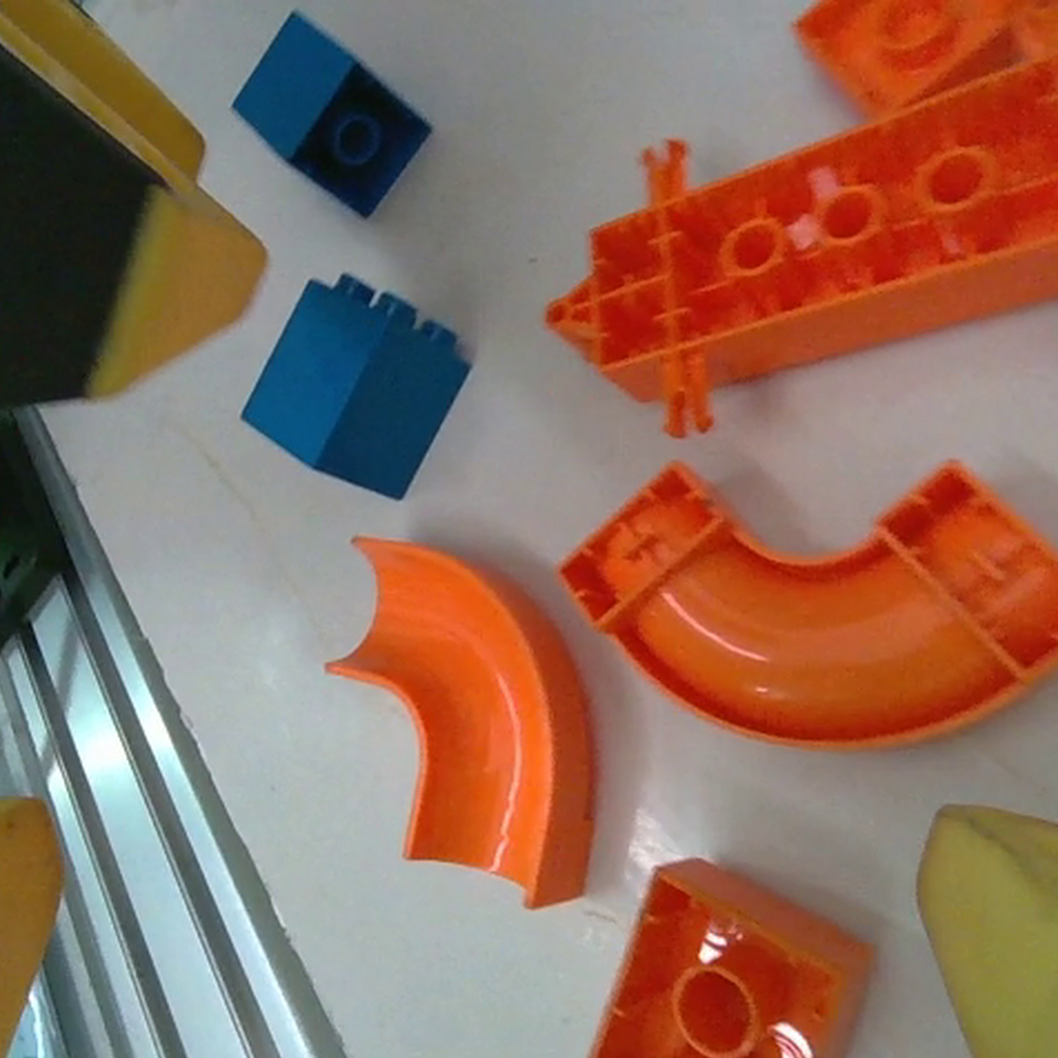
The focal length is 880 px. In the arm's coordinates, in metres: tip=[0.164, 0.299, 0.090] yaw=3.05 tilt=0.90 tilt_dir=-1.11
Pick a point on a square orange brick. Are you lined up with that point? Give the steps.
Square orange brick: at (727, 1001)
Going straight down, the gripper lands at: (730, 818)
Error right in the image ≈ 0.002 m
Error up in the image ≈ -0.027 m
Image right, in the arm's axes = (cos(yaw), sin(yaw)) = (cos(3.05), sin(3.05)) = (-0.996, 0.091)
Image up, in the arm's axes = (-sin(yaw), cos(yaw)) = (-0.091, -0.996)
Move = error right × image right + error up × image up = 0.002 × (-0.996, 0.091) + (-0.027) × (-0.091, -0.996) = (0.000, 0.027) m
Goal = tip + move = (0.164, 0.299) + (0.000, 0.027) = (0.164, 0.326) m
Distance to move = √(0.000² + 0.027²) = 0.027 m
Lined up (within 0.02 m)? 0.027 ≥ 0.02, so no
